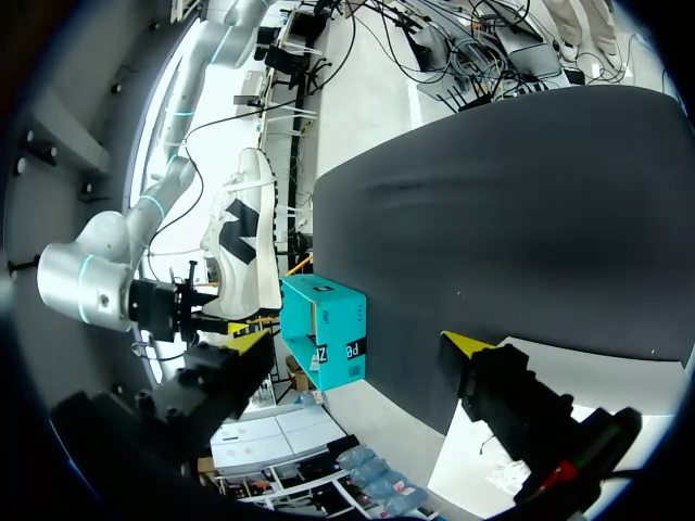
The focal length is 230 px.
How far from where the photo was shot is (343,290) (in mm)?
687

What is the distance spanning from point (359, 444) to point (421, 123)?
11.122 feet

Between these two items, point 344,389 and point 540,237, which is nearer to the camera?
point 540,237

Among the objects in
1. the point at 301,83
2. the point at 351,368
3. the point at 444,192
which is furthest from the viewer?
the point at 301,83

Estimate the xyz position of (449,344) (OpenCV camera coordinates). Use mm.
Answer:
(44, 41, 93)

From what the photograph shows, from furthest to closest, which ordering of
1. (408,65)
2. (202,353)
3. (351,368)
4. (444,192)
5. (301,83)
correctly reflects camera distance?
(301,83) → (408,65) → (351,368) → (444,192) → (202,353)

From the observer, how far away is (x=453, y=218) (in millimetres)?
393

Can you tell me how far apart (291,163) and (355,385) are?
3.243 m

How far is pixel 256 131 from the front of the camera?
270.6 cm

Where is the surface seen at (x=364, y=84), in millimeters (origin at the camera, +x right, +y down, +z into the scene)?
(116, -1716, 1825)

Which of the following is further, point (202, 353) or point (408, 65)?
point (408, 65)

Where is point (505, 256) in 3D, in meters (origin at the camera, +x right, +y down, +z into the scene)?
(0.244, 0.002, 0.308)

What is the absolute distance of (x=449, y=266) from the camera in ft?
1.332

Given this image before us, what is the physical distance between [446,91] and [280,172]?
2896 mm

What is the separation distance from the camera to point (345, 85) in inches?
82.50

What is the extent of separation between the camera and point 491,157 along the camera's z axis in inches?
12.20

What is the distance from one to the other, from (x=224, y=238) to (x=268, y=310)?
0.406 feet

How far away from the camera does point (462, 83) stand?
81.0cm

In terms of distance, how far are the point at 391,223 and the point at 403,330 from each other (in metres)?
0.260

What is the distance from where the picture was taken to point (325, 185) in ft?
2.782

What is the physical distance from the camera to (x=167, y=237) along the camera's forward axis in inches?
93.21

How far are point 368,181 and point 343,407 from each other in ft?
9.418

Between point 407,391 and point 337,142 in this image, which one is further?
point 337,142
